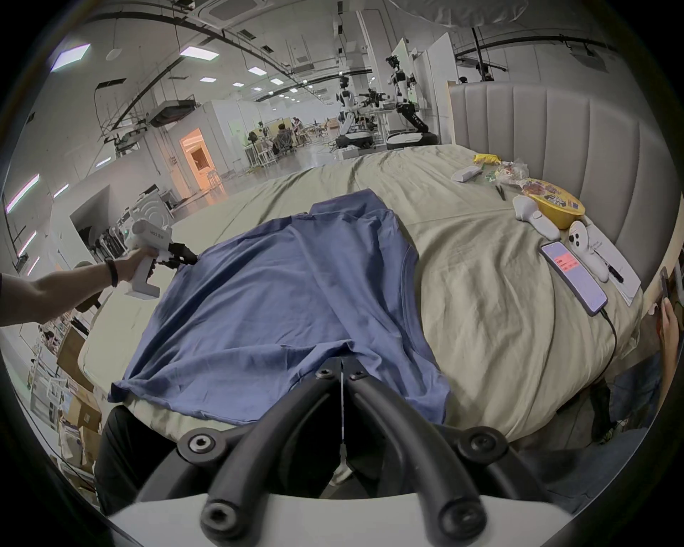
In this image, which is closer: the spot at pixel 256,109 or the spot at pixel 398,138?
the spot at pixel 398,138
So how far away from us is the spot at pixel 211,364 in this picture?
~23 cm
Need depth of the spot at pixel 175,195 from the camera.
~534 cm
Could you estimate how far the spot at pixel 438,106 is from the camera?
~223 cm
